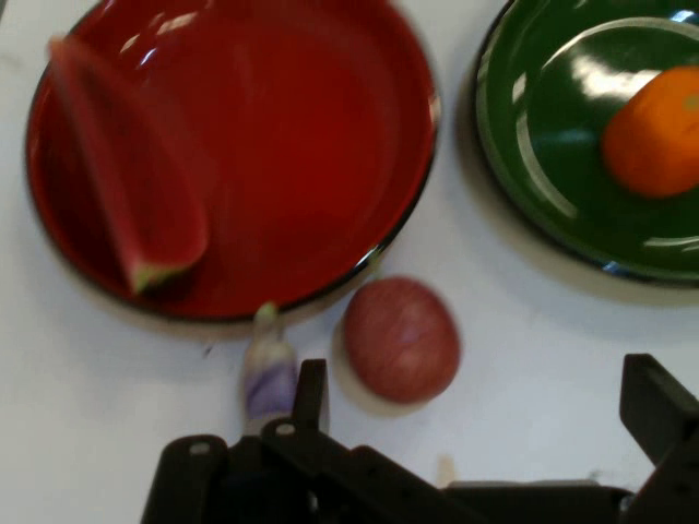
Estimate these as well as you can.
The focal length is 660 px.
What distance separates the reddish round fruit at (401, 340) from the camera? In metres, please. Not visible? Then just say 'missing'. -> Around 0.325 m
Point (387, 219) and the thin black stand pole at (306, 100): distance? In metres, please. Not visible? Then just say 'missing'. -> missing
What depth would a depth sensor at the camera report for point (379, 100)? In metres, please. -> Around 0.419 m
